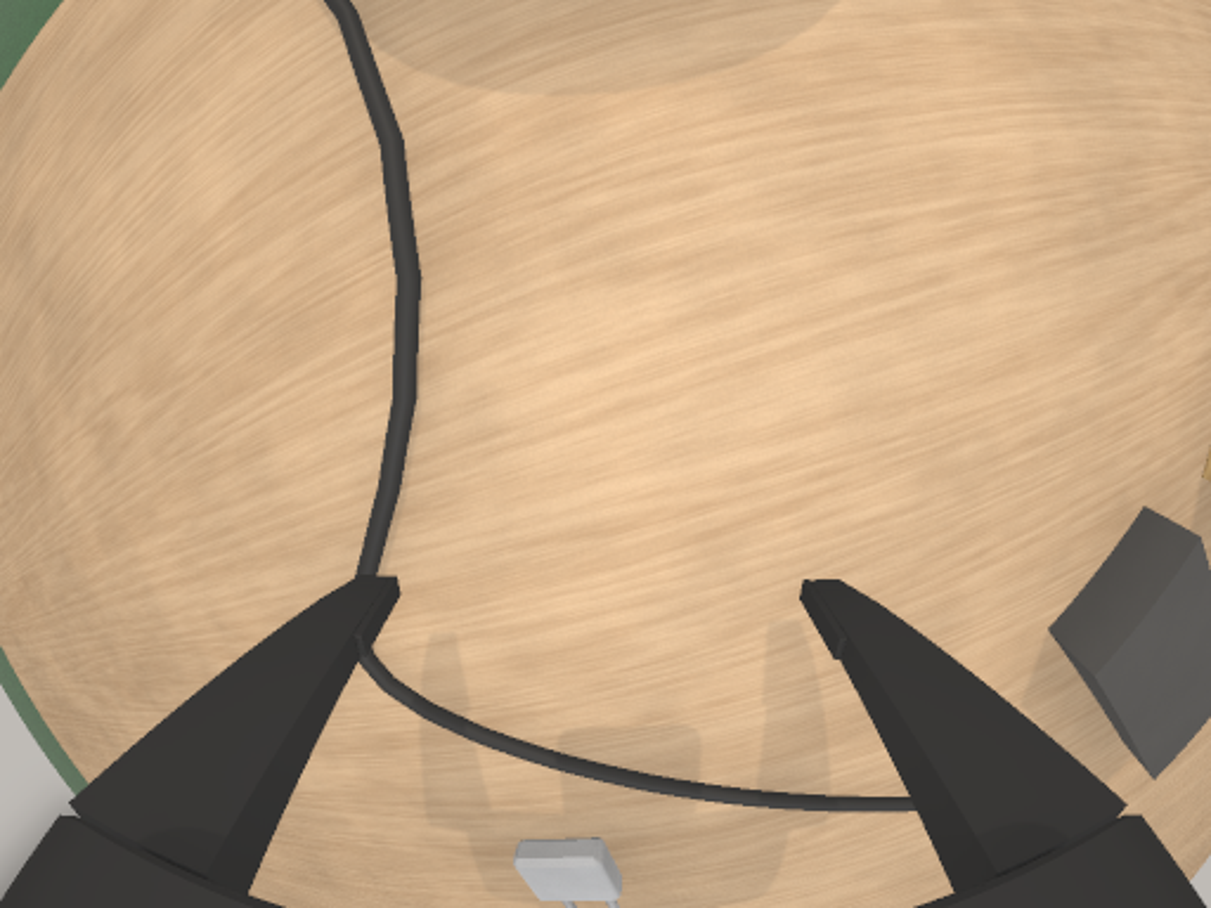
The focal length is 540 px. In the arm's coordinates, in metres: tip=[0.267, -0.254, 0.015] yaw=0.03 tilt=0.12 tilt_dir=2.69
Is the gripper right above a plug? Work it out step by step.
Plug: pixel (568, 871)
Spot straight below the gripper: (611, 540)
Gap right in the image ≈ -0.012 m
Gap up in the image ≈ -0.133 m
Image right, in the arm's axes = (cos(yaw), sin(yaw)) = (cos(0.03), sin(0.03)) = (1.000, 0.030)
Image up, in the arm's axes = (-sin(yaw), cos(yaw)) = (-0.030, 1.000)
Move = gap right · image right + gap up · image up = -0.012 · (1.000, 0.030) + (-0.133) · (-0.030, 1.000) = (-0.008, -0.133) m
Goal = tip + move = (0.267, -0.254) + (-0.008, -0.133) = (0.259, -0.387) m
Length of the move = √((-0.008)² + (-0.133)²) = 0.133 m
Lined up (within 0.02 m)? 0.133 ≥ 0.02, so no
